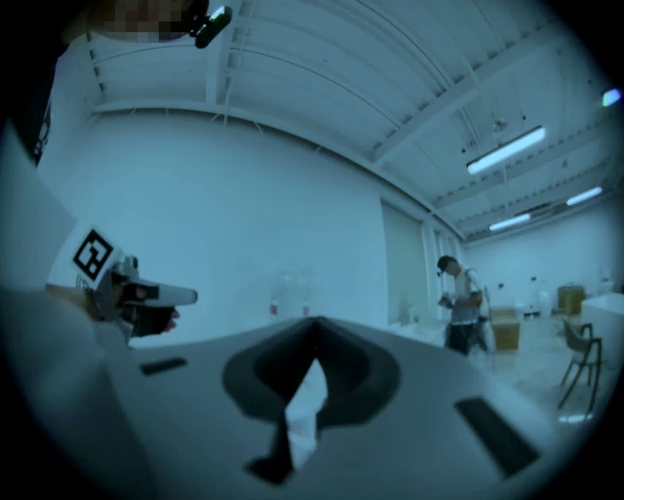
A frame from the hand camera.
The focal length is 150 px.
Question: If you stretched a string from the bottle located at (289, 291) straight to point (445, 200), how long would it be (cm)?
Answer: Around 334 cm, point to point.

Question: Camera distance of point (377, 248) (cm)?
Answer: Estimated at 160 cm.

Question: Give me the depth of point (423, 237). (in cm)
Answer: Approximately 264 cm.

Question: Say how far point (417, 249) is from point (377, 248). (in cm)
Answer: roughly 145 cm

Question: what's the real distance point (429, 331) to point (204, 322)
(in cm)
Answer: Just about 205 cm.

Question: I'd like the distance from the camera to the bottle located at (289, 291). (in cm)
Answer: 80 cm.

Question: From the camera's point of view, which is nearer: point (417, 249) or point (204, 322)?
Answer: That's point (204, 322).

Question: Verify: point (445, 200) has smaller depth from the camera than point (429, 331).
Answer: no

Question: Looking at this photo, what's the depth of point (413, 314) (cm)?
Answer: It's 152 cm away.

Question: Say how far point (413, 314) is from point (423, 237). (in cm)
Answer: My estimate is 183 cm.

